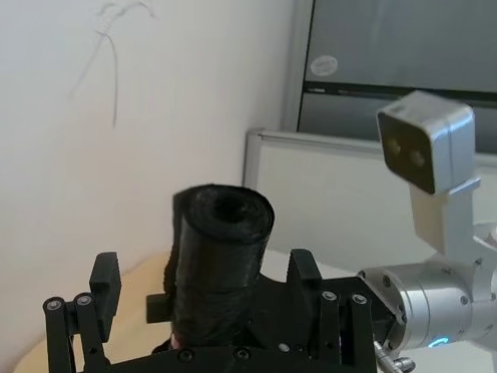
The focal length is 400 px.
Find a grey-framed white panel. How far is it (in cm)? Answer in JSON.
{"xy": [328, 201], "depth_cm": 84.4}
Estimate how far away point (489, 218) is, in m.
0.712
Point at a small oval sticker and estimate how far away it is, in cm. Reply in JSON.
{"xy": [325, 65], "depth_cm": 92.5}
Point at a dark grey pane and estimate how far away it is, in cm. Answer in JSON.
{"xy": [413, 41], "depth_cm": 83.4}
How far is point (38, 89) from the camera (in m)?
0.386
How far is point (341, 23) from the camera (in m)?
0.878
